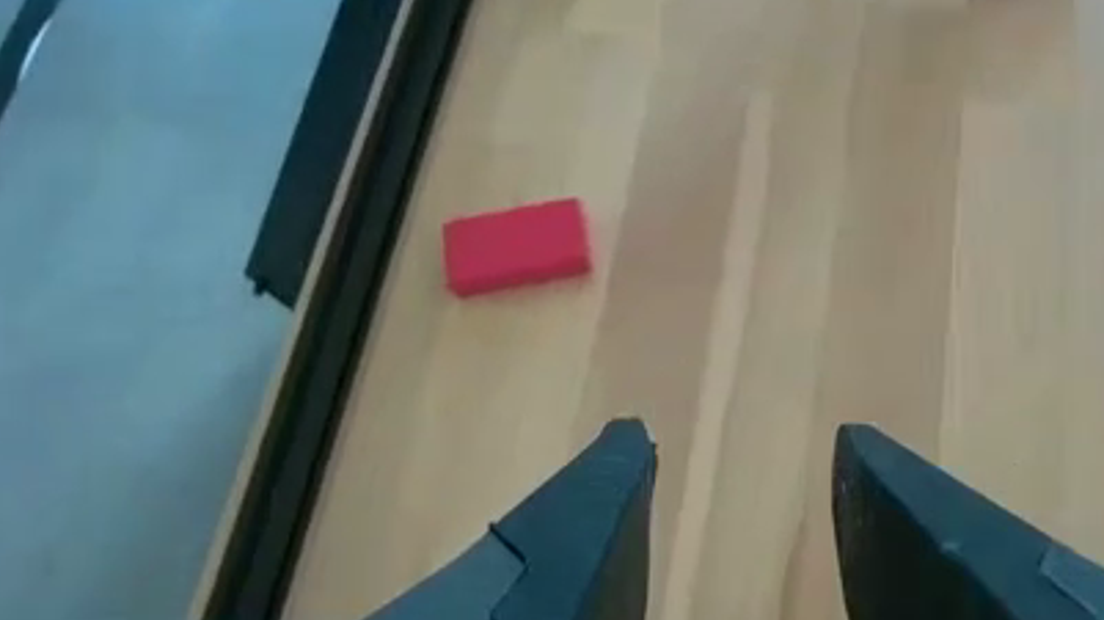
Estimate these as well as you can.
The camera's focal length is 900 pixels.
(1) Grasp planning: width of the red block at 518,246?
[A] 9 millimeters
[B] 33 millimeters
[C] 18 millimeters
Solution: [B]
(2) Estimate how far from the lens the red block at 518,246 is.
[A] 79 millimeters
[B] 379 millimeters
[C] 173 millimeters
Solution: [B]
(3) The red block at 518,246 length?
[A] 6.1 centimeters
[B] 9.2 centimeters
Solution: [A]
